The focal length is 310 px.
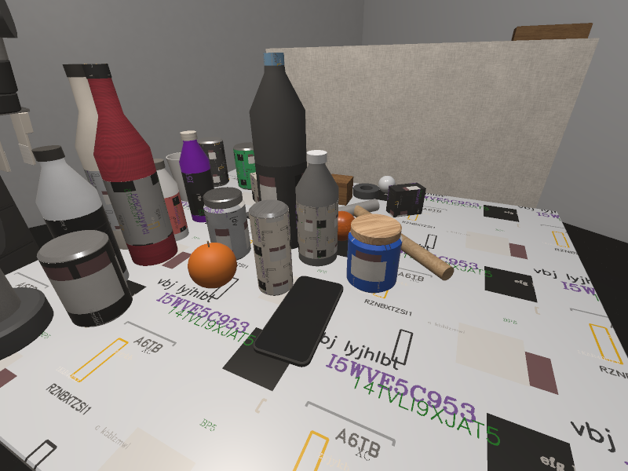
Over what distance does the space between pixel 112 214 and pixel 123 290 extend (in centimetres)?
18.6

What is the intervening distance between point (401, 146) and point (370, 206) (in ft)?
1.330

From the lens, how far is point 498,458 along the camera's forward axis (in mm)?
269

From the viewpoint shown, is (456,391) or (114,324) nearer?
(456,391)

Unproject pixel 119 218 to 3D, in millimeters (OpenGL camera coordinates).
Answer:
(-307, 27, -489)

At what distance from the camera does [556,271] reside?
499mm

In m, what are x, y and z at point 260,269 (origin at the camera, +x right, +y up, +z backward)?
(-0.076, -0.048, -0.436)

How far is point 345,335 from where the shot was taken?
390 millimetres

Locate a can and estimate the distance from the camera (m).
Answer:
(86, 277), 0.373 m

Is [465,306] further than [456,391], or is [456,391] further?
[465,306]

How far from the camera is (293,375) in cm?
34.1

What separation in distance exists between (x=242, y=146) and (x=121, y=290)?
1.606 ft

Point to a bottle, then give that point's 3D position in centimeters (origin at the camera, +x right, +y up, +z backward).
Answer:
[129,175], at (-27.0, 8.8, -45.4)

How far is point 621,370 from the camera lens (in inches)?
13.41

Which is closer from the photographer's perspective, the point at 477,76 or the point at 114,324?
the point at 114,324

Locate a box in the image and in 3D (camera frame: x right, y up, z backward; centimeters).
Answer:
(405, 199), at (19.4, 7.6, -65.8)

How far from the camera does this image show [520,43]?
0.755 metres

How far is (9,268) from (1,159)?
0.917 m

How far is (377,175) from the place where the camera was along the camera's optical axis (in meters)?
1.062

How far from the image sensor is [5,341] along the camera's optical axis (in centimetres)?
36.0
